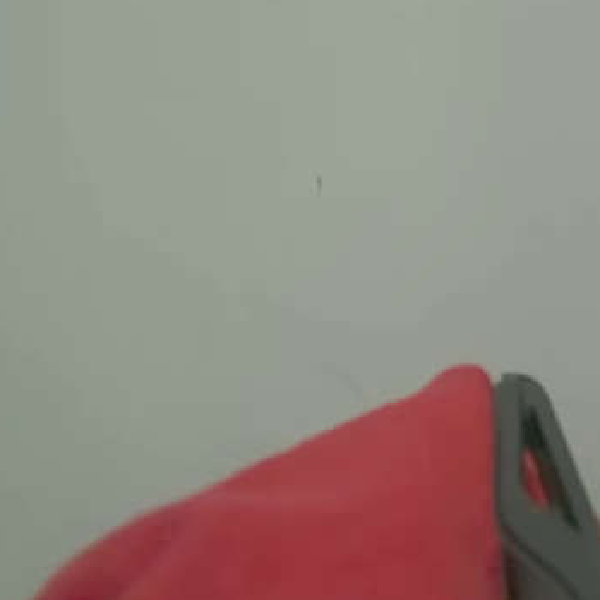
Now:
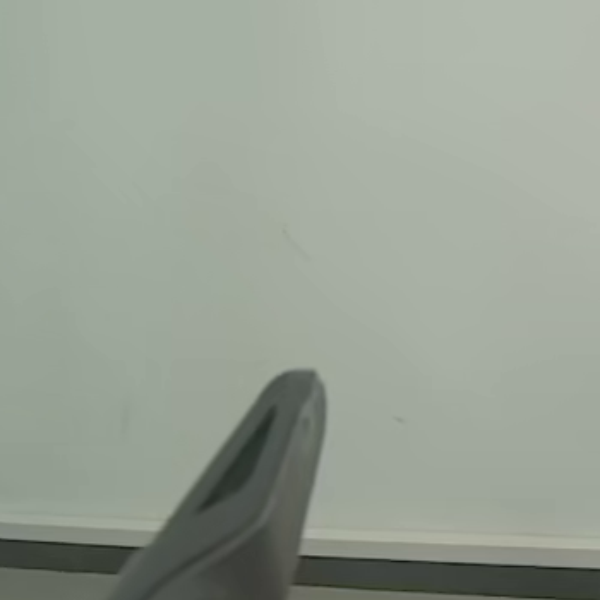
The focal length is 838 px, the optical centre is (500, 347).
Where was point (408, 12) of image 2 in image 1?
out of view
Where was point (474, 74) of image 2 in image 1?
out of view
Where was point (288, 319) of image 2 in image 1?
out of view
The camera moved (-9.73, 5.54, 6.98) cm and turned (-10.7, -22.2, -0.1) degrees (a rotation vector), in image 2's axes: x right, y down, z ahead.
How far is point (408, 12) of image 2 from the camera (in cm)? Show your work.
Same point in image 1: out of view, so can't triangulate
Estimated depth ≈ 61.3 cm
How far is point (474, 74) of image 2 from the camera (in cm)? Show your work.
Same point in image 1: out of view, so can't triangulate
Estimated depth ≈ 62.5 cm
